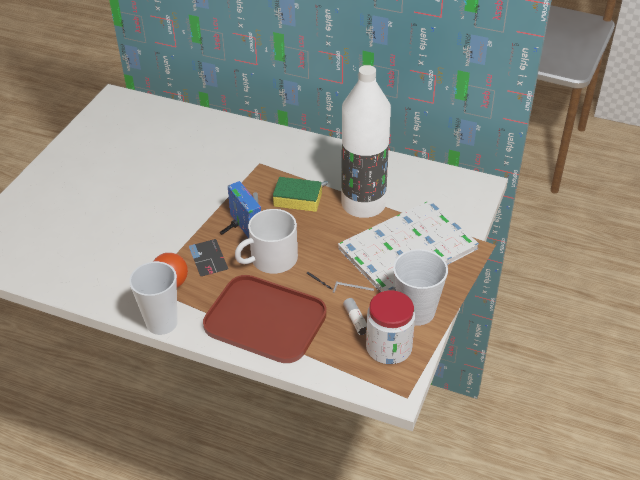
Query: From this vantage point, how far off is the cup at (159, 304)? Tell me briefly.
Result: The range from the camera to the cup at (159, 304) is 1.50 m.
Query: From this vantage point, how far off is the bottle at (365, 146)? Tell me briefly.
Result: The range from the camera to the bottle at (365, 146) is 1.64 m.
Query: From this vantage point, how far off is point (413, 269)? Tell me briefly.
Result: The range from the camera to point (413, 269) is 1.57 m.
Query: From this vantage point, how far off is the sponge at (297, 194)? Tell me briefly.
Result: The range from the camera to the sponge at (297, 194) is 1.77 m.
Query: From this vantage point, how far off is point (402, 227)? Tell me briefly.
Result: The range from the camera to point (402, 227) is 1.73 m.
